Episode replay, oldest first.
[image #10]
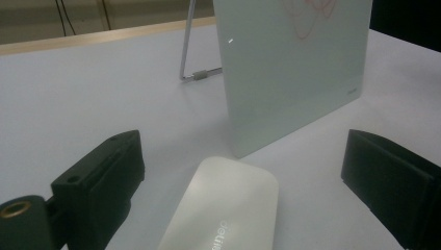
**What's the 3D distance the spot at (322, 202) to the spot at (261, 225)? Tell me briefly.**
Approximately 7.4 cm.

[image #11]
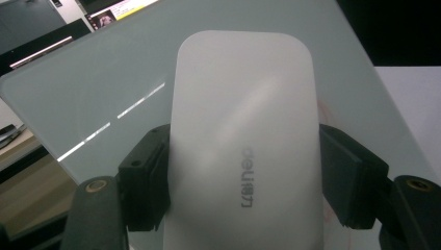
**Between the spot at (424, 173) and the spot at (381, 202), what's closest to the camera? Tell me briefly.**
The spot at (381, 202) is nearer the lens.

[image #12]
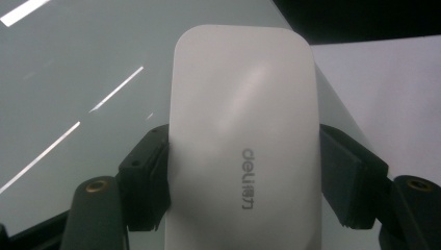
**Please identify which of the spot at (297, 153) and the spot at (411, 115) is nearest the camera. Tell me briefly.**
The nearer one is the spot at (297, 153).

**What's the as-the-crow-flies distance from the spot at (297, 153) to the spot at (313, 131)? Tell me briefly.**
Approximately 1.1 cm.

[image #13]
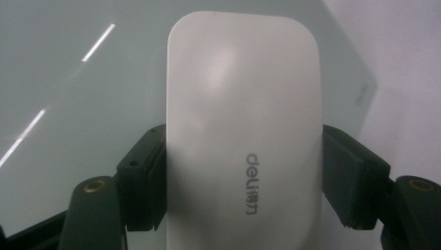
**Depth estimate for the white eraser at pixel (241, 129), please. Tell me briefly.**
Close to 8.0 cm.

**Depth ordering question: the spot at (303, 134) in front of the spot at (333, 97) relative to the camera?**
Yes

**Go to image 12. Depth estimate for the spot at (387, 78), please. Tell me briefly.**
Close to 32.9 cm.

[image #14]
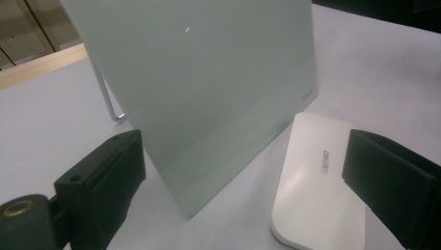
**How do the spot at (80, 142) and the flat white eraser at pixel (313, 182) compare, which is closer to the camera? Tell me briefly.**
The flat white eraser at pixel (313, 182) is in front.

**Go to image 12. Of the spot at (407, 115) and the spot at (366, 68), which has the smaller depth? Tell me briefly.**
It looks like the spot at (407, 115) is nearer.

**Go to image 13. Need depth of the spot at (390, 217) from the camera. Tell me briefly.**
Estimated at 6.1 cm.

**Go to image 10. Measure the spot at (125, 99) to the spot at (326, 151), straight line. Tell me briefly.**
Roughly 23.3 cm.

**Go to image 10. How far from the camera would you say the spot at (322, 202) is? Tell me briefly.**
Estimated at 18.6 cm.

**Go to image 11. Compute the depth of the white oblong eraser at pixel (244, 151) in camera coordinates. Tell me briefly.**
Close to 8.6 cm.

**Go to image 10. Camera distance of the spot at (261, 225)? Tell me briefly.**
Depth: 14.1 cm.

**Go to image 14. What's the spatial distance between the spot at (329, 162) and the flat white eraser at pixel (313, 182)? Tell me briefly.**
Somewhere around 2.6 cm.

